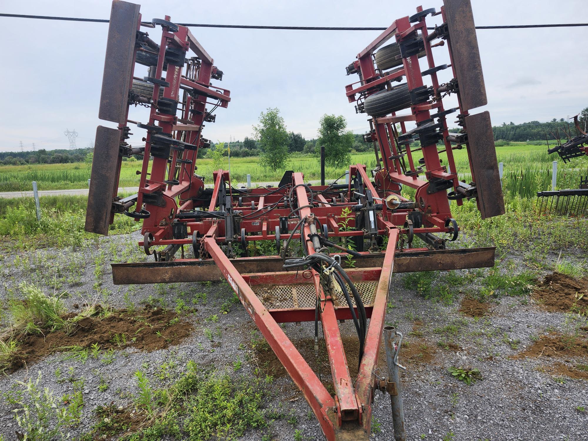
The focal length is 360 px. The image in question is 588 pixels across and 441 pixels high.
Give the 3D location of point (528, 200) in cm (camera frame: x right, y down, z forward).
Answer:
(669, -58, 1020)

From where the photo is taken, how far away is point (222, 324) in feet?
14.1

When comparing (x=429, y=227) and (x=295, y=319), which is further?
(x=429, y=227)

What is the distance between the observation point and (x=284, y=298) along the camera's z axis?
335cm

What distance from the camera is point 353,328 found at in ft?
13.4

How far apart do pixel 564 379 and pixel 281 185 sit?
5609mm

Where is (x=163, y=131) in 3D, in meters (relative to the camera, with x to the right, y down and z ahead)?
(-1.66, -1.13, 4.54)

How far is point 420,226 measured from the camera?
5035mm

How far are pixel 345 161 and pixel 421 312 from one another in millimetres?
15566

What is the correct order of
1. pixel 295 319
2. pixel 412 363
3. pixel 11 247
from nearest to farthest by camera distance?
pixel 295 319 < pixel 412 363 < pixel 11 247

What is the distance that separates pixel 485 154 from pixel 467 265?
52.5 inches

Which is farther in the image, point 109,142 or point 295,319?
point 109,142

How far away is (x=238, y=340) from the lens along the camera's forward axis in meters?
3.89

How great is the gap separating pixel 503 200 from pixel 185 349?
4.01 m

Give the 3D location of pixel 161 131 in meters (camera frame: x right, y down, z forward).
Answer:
(-1.65, -1.11, 4.45)

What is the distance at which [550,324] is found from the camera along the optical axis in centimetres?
399

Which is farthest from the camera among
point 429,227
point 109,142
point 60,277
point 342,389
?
point 60,277

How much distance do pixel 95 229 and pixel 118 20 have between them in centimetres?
247

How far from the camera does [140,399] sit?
9.23ft

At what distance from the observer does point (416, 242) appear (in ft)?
22.2

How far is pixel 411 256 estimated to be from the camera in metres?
4.23

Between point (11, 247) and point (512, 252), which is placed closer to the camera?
point (512, 252)

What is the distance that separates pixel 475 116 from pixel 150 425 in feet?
14.8
